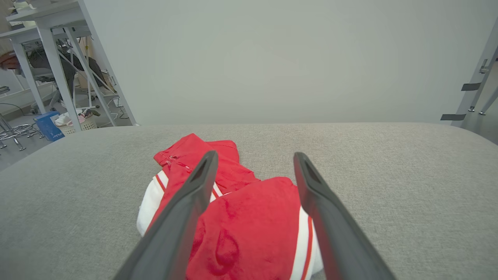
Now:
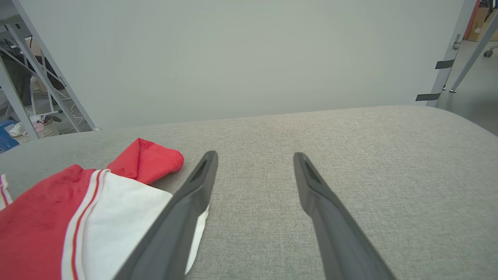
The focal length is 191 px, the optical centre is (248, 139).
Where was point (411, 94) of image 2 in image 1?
[435, 114]
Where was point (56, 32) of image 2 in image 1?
[115, 38]
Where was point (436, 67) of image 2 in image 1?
[462, 89]
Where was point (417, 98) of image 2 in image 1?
[442, 118]
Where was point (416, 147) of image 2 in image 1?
[436, 160]
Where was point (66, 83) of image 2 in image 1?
[116, 82]
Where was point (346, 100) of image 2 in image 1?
[371, 115]
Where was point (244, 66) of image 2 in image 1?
[276, 77]
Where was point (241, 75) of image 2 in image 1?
[273, 85]
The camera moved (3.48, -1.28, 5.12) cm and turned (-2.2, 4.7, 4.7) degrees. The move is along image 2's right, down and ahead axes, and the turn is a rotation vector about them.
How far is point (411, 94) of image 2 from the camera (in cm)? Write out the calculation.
In image 1: (435, 114)
Lens distortion: too large to triangulate
Depth by eye ≈ 54.3 cm
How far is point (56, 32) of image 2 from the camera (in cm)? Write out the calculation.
In image 1: (115, 38)
Lens distortion: too large to triangulate
Depth by eye ≈ 55.1 cm
